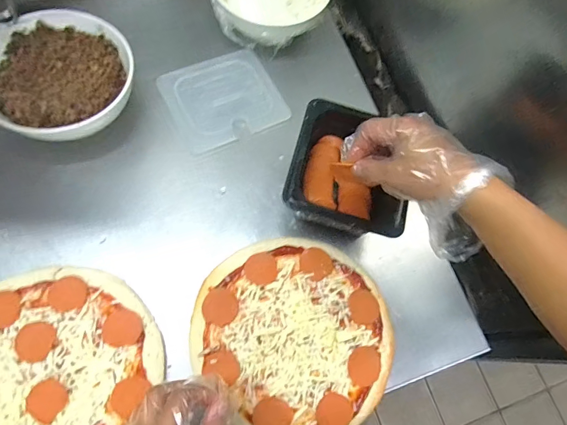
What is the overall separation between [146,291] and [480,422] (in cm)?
136.8

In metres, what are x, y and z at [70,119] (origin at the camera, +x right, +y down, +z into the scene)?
(-0.290, -0.126, 0.516)

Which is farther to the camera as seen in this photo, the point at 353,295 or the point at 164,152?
the point at 164,152

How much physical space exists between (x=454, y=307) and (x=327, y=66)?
0.451 meters

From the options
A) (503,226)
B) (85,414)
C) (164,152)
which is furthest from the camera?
(164,152)

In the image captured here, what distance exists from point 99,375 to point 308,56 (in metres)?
0.587

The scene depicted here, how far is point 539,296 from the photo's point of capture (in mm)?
338

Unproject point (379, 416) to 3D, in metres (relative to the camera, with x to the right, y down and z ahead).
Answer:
(0.320, 0.684, 1.269)

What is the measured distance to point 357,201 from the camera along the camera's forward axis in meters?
0.543

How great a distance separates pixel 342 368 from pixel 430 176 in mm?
265

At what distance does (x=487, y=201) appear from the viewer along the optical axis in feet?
1.091

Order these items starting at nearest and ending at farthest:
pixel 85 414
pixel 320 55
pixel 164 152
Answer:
pixel 85 414
pixel 164 152
pixel 320 55

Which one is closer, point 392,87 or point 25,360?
point 25,360

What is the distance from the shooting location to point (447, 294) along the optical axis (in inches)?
21.80

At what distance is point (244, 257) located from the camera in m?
0.521

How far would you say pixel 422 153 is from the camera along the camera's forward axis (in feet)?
1.139

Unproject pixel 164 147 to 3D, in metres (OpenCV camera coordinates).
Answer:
(-0.185, -0.100, 0.586)

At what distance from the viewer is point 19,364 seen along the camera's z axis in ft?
1.448

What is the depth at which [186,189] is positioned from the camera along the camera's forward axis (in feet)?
1.850

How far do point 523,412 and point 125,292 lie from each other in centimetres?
145.3

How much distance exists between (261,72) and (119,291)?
0.411m

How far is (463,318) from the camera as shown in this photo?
1.780 ft

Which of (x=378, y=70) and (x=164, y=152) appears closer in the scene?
(x=164, y=152)
